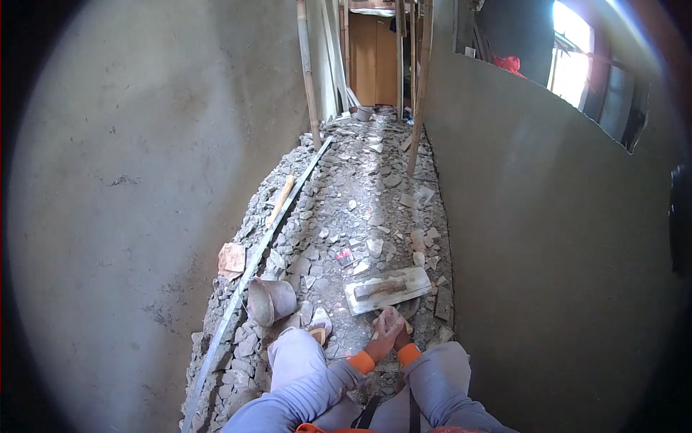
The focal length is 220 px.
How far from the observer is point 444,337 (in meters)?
0.873

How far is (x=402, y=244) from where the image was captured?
1295 mm

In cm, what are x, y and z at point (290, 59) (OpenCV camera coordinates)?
(-48.1, -133.2, 142.3)

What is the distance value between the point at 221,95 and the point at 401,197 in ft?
4.396

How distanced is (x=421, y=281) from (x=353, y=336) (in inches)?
16.09

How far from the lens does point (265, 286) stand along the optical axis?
812 mm

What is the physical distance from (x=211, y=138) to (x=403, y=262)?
1217 mm

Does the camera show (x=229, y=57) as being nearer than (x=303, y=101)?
Yes

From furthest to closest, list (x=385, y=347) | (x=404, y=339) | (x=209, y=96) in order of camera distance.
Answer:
(x=209, y=96)
(x=404, y=339)
(x=385, y=347)

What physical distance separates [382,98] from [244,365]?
4.156 metres

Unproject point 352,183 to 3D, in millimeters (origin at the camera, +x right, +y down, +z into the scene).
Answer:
(26, -277, 1600)

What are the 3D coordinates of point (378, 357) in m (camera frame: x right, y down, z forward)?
(0.063, 0.289, 0.404)

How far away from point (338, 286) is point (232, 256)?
0.594m

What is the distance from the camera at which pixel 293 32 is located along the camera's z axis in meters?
1.325

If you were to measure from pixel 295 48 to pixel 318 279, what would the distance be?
180.1 centimetres

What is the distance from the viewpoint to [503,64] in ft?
4.146

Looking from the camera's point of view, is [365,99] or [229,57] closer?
[229,57]

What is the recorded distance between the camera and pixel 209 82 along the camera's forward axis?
74.1cm

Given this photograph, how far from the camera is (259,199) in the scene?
1357mm

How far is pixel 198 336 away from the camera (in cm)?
77.8

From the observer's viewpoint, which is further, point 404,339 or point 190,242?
point 190,242

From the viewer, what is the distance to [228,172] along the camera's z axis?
3.486 ft

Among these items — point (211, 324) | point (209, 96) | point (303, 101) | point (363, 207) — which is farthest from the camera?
point (303, 101)
